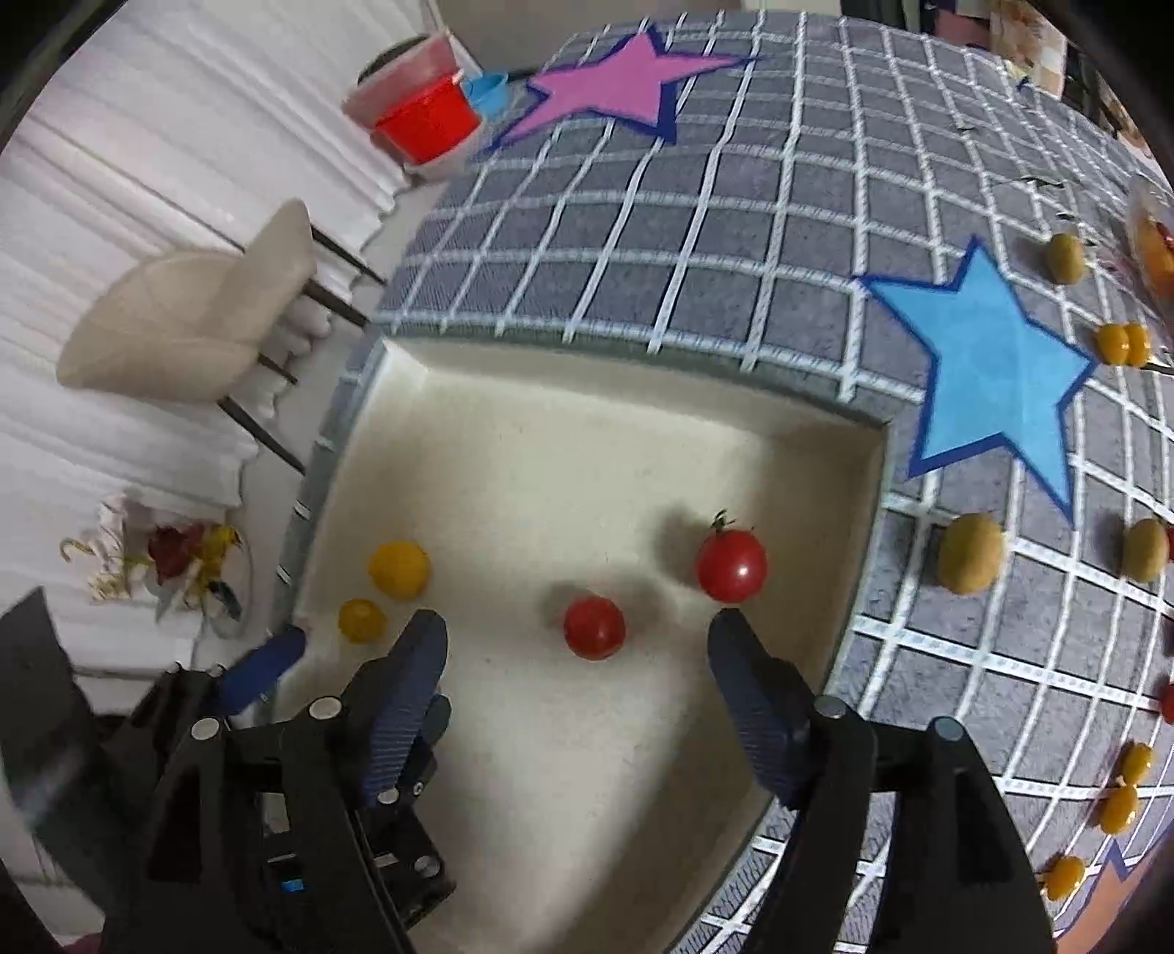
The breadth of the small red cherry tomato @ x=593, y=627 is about 2.0 cm.
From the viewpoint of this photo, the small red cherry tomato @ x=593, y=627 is 13.9 cm away.
